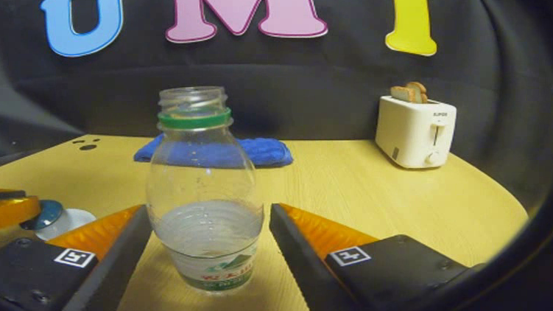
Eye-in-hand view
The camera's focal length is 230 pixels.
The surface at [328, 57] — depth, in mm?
488 millimeters

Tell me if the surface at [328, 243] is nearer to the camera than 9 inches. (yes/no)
yes

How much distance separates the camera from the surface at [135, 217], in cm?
11.0 centimeters

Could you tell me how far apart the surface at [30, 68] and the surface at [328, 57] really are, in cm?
91.2 centimeters

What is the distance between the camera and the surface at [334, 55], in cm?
48.7 centimeters

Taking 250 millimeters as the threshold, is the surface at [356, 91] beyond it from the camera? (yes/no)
yes

